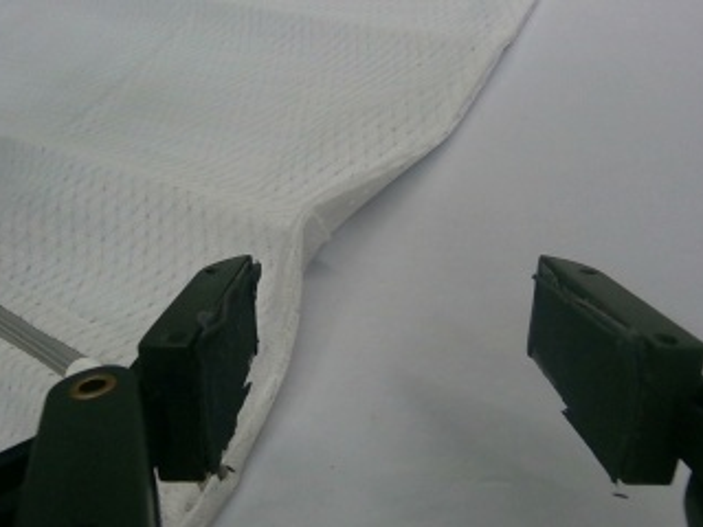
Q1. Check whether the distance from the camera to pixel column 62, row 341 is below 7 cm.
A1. No.

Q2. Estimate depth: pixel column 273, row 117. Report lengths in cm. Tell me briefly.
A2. Pixel column 273, row 117 is at a depth of 23.1 cm.

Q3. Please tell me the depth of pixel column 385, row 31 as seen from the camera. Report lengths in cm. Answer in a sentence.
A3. By my estimate, pixel column 385, row 31 is 25.9 cm from the camera.

